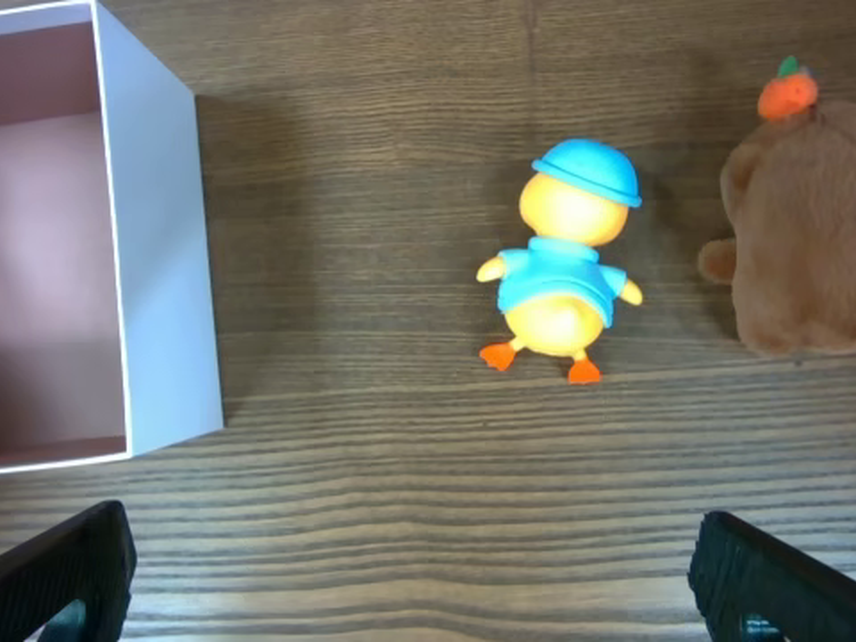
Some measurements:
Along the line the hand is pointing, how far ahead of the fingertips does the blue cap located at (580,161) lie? roughly 19.7 cm
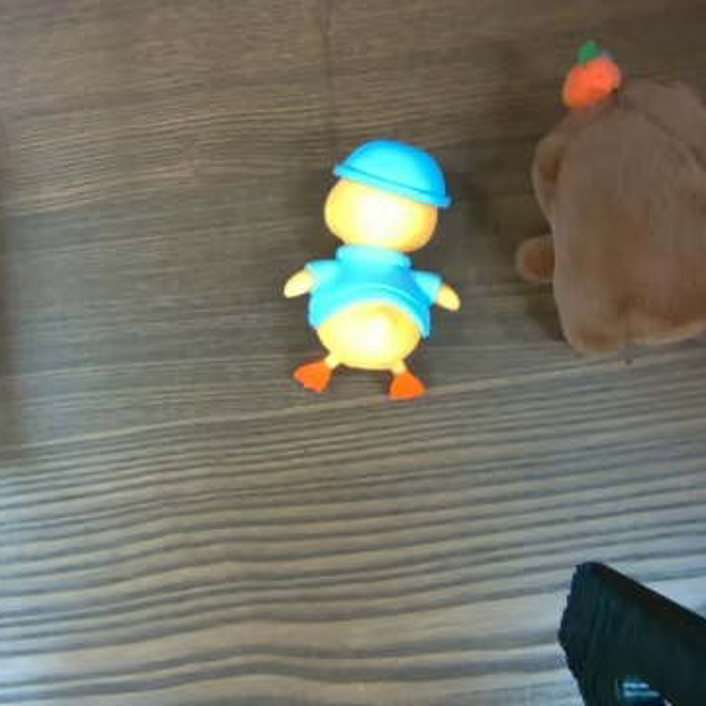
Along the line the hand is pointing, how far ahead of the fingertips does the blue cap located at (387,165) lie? roughly 21.1 cm
